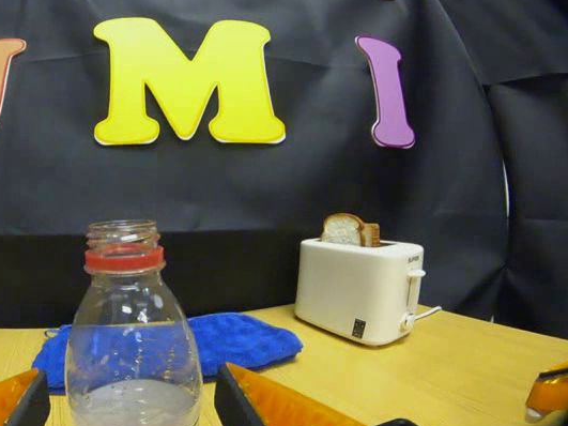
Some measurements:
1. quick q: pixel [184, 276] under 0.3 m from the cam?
Nope
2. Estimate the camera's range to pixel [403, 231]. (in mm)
749
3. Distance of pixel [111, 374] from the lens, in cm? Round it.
10
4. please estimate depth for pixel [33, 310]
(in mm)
412
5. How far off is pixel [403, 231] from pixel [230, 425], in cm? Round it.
70
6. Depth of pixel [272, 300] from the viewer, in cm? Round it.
64
